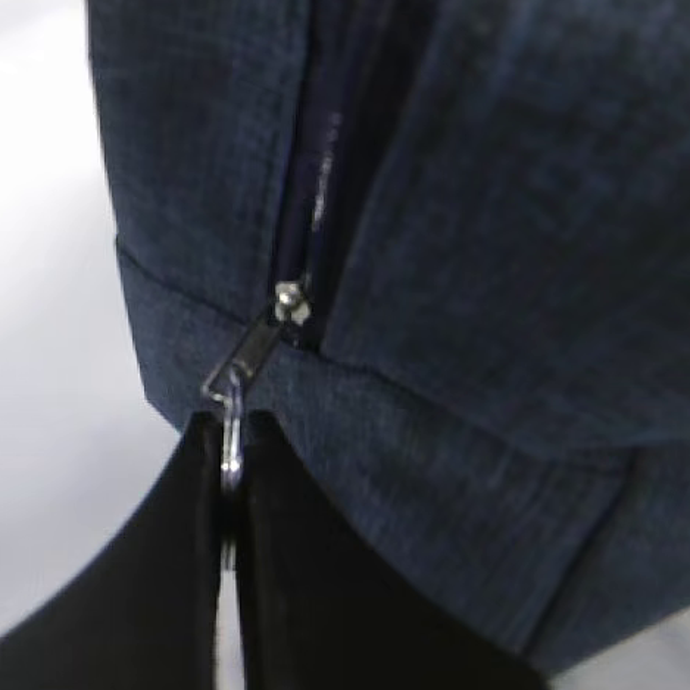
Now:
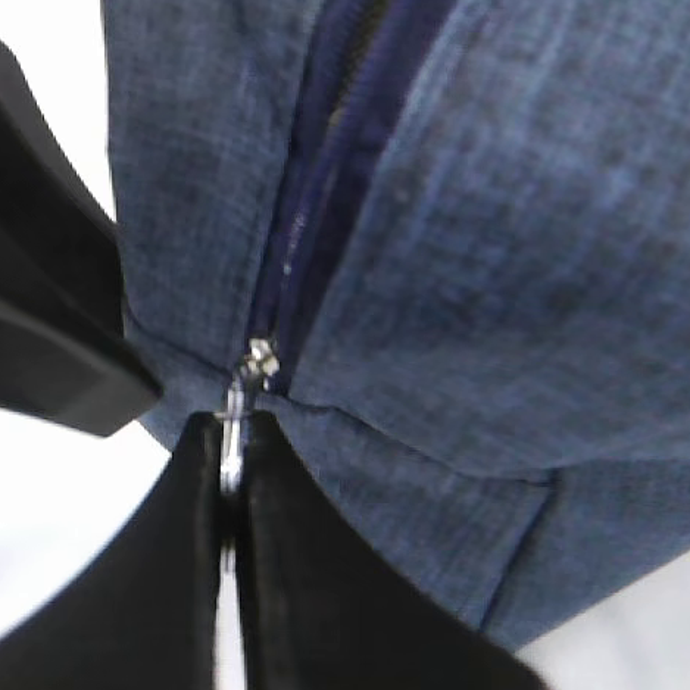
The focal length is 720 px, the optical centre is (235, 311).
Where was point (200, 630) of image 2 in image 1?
on the gripper
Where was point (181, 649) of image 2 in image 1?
on the gripper
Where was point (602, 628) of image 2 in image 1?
[667, 642]
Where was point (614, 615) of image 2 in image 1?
[681, 627]
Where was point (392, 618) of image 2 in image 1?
on the gripper
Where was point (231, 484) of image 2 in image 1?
moved
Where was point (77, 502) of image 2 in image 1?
[84, 483]
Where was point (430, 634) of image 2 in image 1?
on the gripper
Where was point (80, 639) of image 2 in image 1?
on the gripper
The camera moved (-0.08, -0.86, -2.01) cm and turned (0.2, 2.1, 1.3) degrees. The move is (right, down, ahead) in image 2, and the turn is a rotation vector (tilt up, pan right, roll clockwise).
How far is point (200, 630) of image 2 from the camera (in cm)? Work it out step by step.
Match in image 1: it moves with the camera, so can't triangulate
Estimated depth ≈ 6.4 cm
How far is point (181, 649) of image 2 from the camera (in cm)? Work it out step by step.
Match in image 1: it moves with the camera, so can't triangulate
Estimated depth ≈ 6.0 cm
